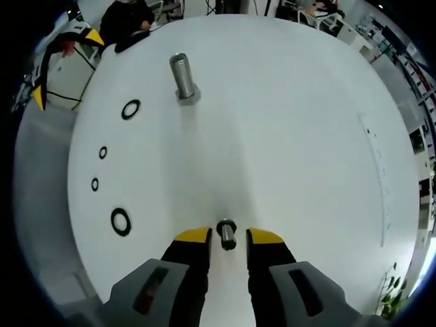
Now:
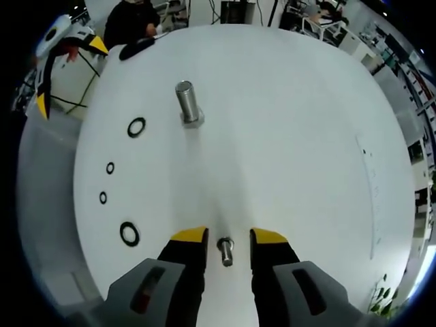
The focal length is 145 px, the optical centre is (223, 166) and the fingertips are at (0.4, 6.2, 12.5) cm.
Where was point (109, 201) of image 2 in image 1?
[101, 187]
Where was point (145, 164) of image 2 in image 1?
[138, 144]
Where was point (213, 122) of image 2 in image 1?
[210, 98]
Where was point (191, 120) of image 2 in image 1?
[187, 96]
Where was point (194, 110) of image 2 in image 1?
[189, 84]
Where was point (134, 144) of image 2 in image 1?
[128, 125]
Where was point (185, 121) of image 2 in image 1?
[180, 97]
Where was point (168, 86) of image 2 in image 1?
[163, 69]
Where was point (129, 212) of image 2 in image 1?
[121, 198]
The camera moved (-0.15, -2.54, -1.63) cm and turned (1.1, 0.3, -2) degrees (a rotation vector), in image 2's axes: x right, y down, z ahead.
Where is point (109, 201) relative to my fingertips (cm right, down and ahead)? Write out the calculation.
Same point in image 1: (101, 187)
Lens distortion: too large to triangulate
Depth ≈ 15.8 cm
Right of the camera ≈ -16.5 cm
Down from the camera ≈ 5.0 cm
Offset = (right, down, depth) - fingertips = (-16.5, 5.0, 15.8) - (0.4, 6.2, 12.5) = (-16.9, -1.2, 3.3) cm
Between the fingers? no
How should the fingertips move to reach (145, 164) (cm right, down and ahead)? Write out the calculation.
Same point in image 1: (138, 144)
Lens distortion: too large to triangulate
Depth ≈ 17.4 cm
Right of the camera ≈ -10.5 cm
Down from the camera ≈ -0.3 cm
Offset = (right, down, depth) - fingertips = (-10.5, -0.3, 17.4) - (0.4, 6.2, 12.5) = (-10.9, -6.5, 4.9) cm
Between the fingers? no
